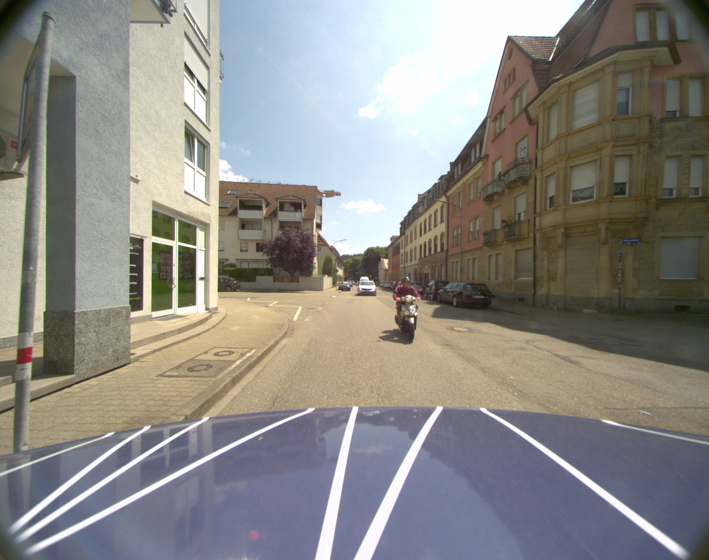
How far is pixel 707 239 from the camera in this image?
33.9 ft

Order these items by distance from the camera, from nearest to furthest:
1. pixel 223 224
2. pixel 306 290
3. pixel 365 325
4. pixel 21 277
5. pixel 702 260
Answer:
1. pixel 21 277
2. pixel 365 325
3. pixel 702 260
4. pixel 306 290
5. pixel 223 224

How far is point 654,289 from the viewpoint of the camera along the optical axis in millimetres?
10584

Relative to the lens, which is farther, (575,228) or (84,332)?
(575,228)

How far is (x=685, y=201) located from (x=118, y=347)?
18.9 metres

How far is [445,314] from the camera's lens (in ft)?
37.3

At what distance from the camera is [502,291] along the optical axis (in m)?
16.7

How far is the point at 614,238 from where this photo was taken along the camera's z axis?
10.7 meters

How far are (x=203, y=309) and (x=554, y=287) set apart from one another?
52.2 feet

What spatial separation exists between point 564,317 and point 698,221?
21.6 feet

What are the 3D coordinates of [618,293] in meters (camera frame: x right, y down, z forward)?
(11.33, 0.48, 10.76)

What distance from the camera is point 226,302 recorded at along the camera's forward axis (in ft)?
50.3

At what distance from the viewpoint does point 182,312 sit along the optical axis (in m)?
8.04

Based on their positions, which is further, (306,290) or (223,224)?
(223,224)

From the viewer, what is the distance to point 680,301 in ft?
34.2

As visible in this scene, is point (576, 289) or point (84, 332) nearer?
point (84, 332)

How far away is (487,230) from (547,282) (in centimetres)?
723

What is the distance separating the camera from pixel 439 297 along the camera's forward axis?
55.1ft

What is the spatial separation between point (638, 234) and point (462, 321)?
840 cm

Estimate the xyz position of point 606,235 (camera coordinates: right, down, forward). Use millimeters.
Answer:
(10487, -1986, 10444)

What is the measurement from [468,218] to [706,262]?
538 inches

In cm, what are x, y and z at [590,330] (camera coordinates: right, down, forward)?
(785, 158, 832)

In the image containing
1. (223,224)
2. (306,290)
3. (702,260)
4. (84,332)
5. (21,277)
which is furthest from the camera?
(223,224)
